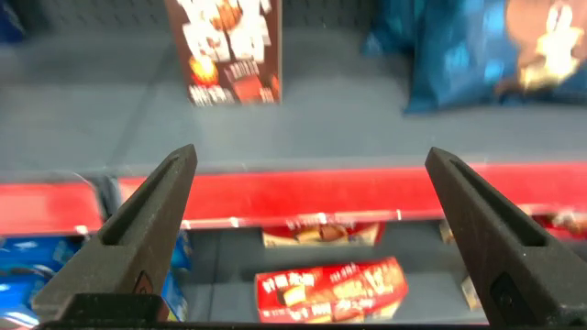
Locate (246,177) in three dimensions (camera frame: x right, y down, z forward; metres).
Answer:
(-0.037, 0.010, 0.234)

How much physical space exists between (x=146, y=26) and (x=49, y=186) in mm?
314

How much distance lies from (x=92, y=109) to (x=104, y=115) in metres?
0.019

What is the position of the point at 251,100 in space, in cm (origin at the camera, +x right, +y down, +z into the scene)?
(-4.4, -6.5, 30.8)

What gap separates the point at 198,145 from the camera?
258 mm

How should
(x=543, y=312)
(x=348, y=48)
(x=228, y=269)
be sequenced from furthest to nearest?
(x=228, y=269), (x=348, y=48), (x=543, y=312)

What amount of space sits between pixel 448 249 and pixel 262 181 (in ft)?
1.946

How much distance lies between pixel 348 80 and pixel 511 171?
184 millimetres

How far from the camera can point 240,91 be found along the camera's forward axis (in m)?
0.302

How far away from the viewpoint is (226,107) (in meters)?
0.303

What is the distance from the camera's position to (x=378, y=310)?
19.81 inches

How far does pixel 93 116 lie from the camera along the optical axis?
0.289 metres

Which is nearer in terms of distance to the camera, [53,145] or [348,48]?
[53,145]

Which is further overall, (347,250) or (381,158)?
(347,250)

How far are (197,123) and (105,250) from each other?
0.730ft

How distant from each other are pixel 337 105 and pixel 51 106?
0.288 m

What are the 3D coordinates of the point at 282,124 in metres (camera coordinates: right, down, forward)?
(-0.012, -0.037, 0.282)

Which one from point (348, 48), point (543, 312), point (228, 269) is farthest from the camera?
point (228, 269)

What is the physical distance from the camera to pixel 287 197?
0.242 m

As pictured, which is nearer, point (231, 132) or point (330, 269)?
point (231, 132)

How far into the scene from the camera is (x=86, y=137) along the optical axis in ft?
0.871

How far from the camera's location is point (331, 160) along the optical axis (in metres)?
0.245

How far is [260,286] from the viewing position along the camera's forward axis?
0.491 meters
